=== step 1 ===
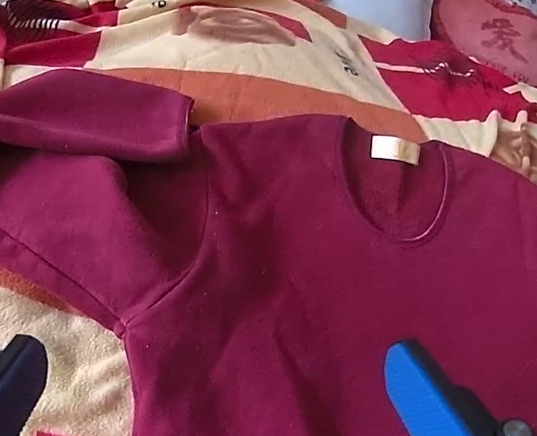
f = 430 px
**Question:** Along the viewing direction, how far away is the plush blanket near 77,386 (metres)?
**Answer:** 0.209m

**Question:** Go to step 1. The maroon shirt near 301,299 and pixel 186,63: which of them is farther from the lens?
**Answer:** pixel 186,63

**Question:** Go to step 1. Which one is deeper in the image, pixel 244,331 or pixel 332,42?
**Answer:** pixel 332,42

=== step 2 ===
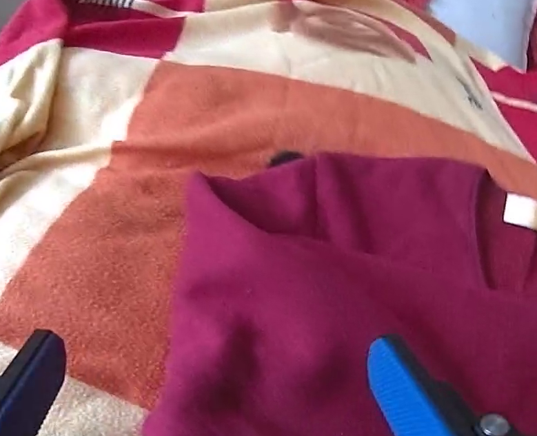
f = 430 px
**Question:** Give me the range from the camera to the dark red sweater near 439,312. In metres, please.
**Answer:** 0.218m

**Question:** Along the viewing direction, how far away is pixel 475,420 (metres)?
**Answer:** 0.076m

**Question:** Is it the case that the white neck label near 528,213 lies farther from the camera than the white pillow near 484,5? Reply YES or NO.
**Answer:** NO

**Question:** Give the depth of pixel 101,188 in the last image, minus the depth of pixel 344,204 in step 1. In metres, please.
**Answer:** -0.091m

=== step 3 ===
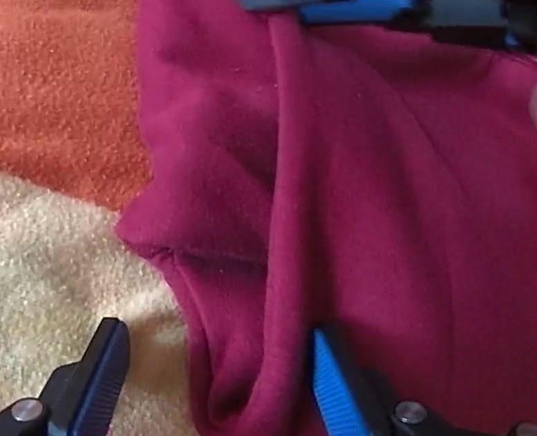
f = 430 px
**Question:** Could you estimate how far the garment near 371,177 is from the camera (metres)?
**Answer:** 0.140m

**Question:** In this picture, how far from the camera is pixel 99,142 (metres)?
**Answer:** 0.136m

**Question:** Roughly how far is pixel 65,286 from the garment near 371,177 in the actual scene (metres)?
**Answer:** 0.104m

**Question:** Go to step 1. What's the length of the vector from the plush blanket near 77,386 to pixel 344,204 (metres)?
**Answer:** 0.231m

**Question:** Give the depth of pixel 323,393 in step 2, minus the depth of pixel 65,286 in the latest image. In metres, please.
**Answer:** 0.057m

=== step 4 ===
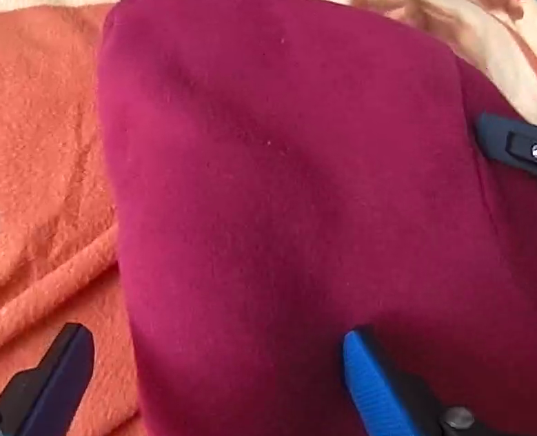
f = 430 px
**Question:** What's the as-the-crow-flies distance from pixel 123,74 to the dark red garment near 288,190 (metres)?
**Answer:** 0.070m

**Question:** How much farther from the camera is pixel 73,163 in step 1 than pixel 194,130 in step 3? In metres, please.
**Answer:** 0.134m

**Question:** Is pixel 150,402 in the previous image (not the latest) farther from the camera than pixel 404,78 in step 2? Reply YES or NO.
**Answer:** NO

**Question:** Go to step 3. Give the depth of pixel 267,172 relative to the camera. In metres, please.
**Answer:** 0.128m

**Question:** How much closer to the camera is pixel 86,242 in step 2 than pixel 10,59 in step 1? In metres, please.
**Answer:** 0.130m

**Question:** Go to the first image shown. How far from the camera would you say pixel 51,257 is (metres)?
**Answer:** 0.222m

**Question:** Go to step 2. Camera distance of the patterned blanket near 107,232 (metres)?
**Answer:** 0.218m

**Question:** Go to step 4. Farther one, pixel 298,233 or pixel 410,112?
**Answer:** pixel 410,112

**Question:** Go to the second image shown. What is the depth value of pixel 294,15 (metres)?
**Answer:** 0.365m

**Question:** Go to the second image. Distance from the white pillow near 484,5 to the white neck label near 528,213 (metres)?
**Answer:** 0.576m

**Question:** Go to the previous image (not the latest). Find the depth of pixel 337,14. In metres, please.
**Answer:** 0.154m

